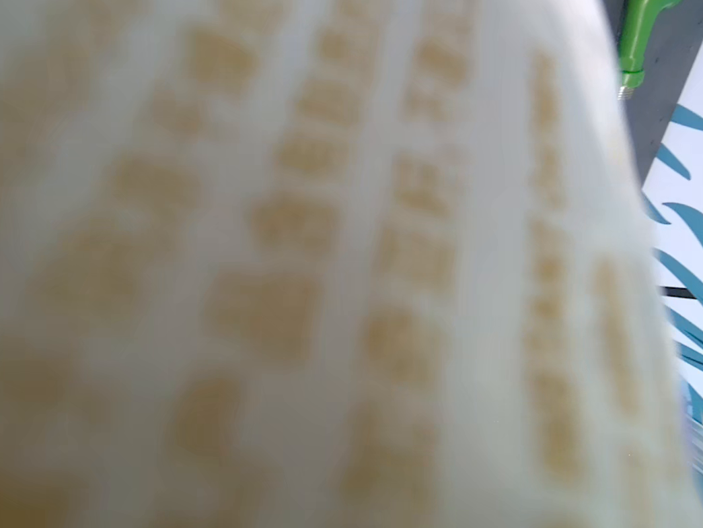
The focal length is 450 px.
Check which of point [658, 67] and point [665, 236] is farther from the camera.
point [665, 236]
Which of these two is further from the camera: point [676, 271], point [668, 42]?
point [676, 271]
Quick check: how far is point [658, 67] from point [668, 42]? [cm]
2
